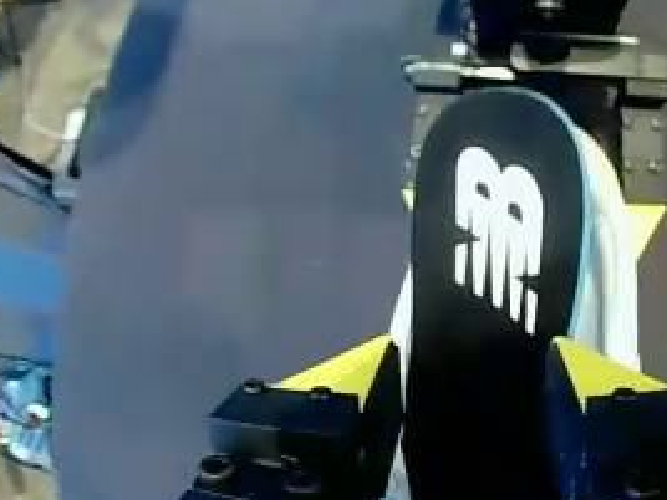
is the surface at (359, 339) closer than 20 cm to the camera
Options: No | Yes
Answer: No
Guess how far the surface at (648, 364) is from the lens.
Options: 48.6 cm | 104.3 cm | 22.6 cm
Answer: 22.6 cm
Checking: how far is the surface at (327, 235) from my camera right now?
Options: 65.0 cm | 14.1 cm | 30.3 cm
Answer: 30.3 cm
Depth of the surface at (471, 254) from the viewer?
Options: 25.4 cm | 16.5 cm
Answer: 16.5 cm
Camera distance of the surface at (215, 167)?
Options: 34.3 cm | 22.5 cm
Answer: 34.3 cm
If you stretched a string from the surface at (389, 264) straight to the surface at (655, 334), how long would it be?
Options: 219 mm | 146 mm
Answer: 146 mm
